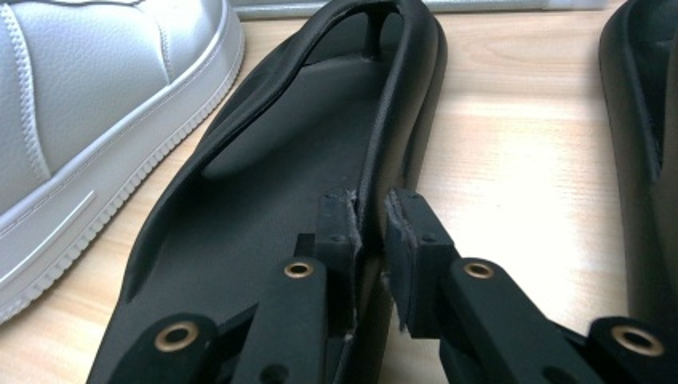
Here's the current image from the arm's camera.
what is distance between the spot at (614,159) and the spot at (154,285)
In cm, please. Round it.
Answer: roughly 19 centimetres
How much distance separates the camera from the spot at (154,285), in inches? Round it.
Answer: roughly 5 inches
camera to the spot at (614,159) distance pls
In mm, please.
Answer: roughly 141 millimetres
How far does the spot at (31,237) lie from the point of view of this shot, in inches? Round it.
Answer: roughly 6 inches
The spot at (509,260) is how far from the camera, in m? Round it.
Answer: roughly 0.13 metres
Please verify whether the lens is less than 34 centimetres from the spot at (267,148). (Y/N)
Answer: Y
